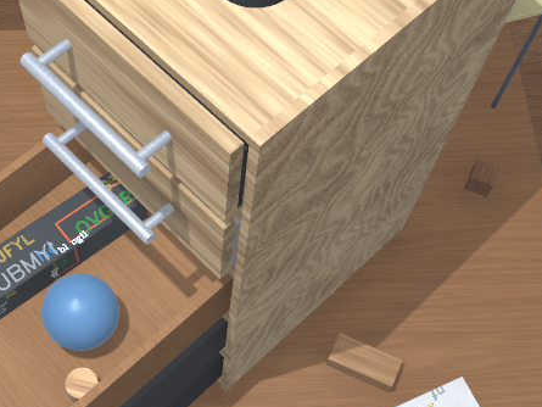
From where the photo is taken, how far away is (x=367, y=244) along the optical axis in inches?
39.48

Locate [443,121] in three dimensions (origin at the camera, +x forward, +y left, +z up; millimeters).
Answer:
(857, -162, 77)

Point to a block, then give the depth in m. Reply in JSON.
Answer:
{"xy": [481, 178], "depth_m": 1.114}

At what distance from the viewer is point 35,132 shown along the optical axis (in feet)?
3.697

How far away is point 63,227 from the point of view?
2.579 feet

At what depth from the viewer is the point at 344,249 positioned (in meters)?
0.925

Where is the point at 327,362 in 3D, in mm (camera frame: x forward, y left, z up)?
(1005, -64, -181)

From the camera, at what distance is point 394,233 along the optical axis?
1083mm

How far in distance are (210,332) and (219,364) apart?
0.418 feet

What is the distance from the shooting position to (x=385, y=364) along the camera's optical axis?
99.6cm

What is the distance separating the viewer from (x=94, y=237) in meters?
0.790

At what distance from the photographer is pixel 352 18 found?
579 mm

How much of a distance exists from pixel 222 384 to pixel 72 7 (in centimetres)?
52.4
